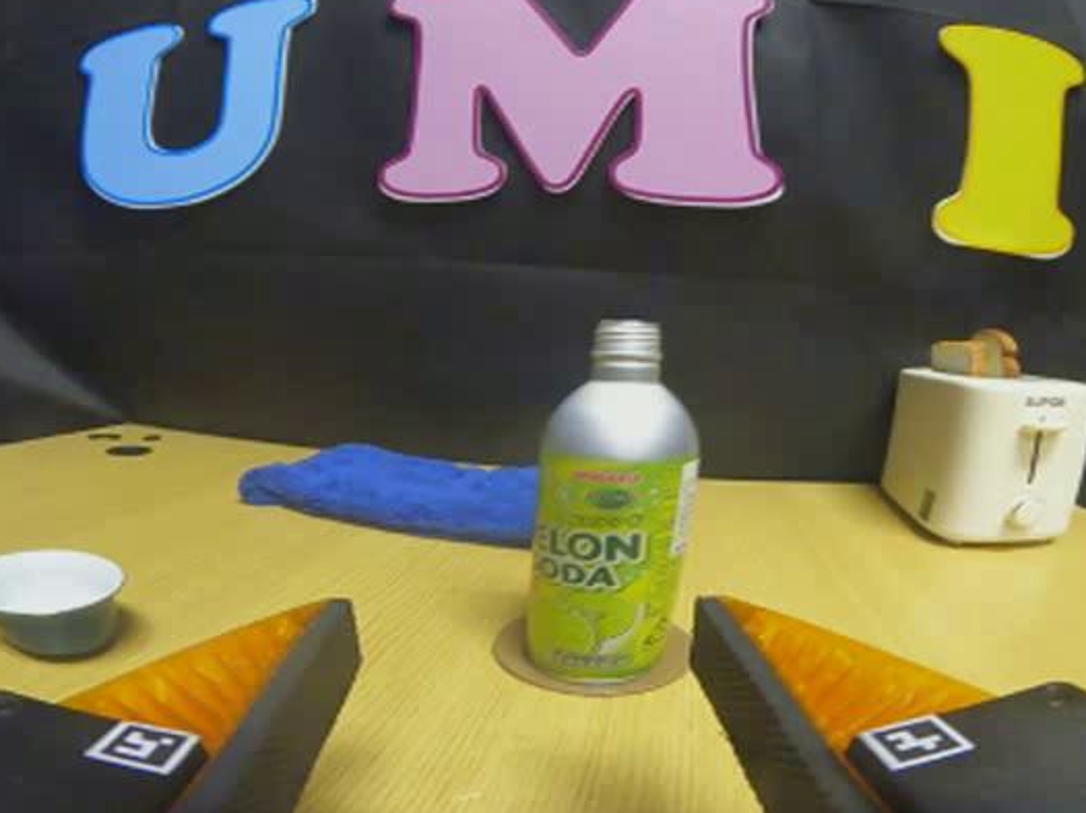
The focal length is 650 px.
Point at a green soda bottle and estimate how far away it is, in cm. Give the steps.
Position in the image: (616, 521)
Edge pixels: (534, 494), (692, 510)
Size in the image = √((692 − 534)² + (510 − 494)²) = 159 px
True size ≈ 6.8 cm
Depth = focal length × true size ÷ size in the image = 650 × 6.8 ÷ 159 = 27.8 cm
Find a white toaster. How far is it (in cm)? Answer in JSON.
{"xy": [989, 448], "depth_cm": 42.1}
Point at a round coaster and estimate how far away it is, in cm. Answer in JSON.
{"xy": [519, 669], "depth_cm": 28.6}
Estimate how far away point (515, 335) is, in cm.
63.0
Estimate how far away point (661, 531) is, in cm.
26.4
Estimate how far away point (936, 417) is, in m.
0.49
